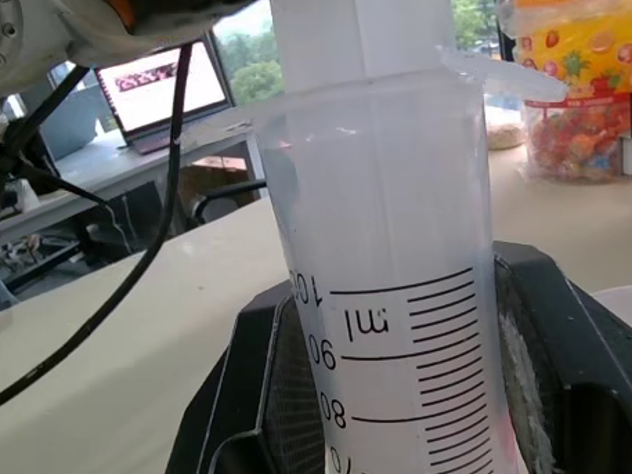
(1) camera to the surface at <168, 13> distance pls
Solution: 18.9 cm
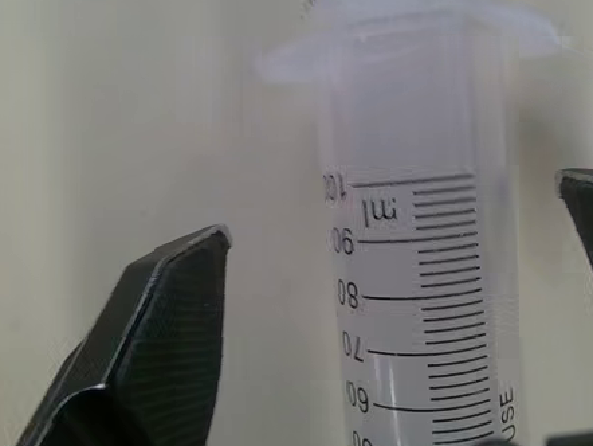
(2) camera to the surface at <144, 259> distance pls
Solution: 8.4 cm
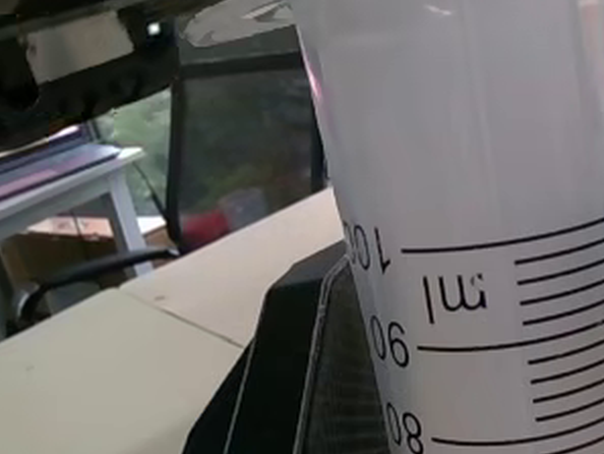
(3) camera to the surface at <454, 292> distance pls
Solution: 7.7 cm
